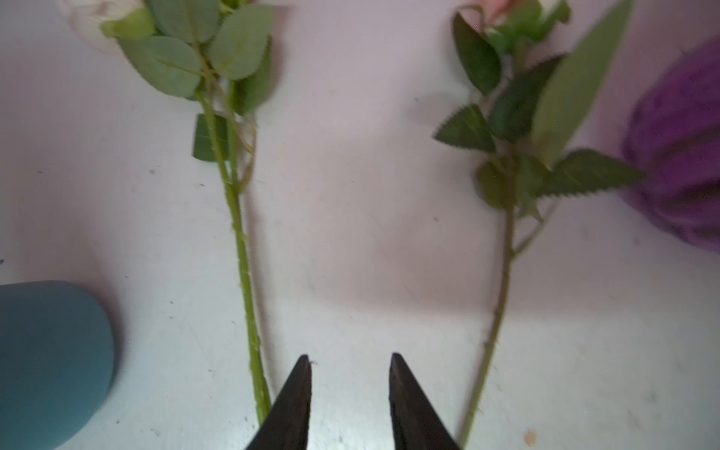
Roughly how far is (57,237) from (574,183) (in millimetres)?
329

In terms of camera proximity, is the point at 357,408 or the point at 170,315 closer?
the point at 357,408

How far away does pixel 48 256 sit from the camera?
7.51 inches

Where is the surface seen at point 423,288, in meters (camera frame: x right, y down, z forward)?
(0.047, 0.036, 0.151)

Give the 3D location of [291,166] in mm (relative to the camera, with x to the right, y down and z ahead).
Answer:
(-37, -37, 173)

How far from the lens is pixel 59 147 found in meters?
0.203

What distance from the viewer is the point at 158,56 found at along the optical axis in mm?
168

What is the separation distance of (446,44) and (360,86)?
6.3 cm

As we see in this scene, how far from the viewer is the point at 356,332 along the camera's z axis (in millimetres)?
154

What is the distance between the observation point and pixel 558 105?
0.120 metres

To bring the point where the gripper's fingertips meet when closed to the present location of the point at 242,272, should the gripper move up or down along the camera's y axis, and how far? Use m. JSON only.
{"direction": "up", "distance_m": 0.022}

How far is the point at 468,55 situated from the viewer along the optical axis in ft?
0.495

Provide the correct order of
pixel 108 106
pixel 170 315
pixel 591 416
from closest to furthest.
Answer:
pixel 591 416
pixel 170 315
pixel 108 106

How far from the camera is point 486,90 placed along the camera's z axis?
15.1cm

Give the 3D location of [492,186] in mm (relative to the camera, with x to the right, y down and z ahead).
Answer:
(86, -21, 147)

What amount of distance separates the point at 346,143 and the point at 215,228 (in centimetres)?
10.5

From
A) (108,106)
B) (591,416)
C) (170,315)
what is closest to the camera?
(591,416)

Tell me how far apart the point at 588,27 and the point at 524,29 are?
0.062 m

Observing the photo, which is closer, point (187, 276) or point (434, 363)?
point (434, 363)

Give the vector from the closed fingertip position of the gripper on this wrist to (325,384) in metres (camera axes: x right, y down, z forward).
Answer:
(-0.011, 0.041, 0.058)

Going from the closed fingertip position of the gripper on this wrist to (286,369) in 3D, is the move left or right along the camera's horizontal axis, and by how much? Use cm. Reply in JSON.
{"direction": "left", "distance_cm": 3.5}

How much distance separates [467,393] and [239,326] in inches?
5.58

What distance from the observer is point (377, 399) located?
14.8 cm

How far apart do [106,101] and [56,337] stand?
0.549 ft

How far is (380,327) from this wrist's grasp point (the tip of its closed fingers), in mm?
62

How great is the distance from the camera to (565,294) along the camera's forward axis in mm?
141
